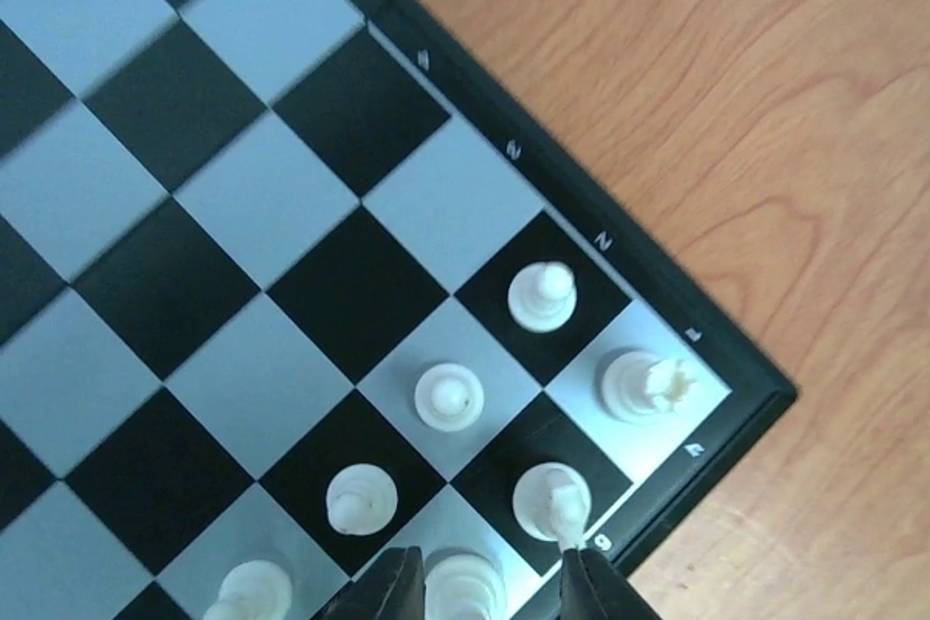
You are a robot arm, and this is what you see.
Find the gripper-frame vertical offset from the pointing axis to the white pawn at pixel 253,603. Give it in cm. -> It's 2.9 centimeters down.
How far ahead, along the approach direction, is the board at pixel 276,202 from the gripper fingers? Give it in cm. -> That'd be 7.6 centimeters.
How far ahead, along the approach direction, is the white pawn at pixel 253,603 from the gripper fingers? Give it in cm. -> That'd be 2.3 centimeters.
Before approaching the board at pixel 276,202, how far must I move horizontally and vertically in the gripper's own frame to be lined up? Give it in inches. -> Move 2.1 inches left and 1.8 inches up.
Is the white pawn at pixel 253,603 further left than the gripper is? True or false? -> true
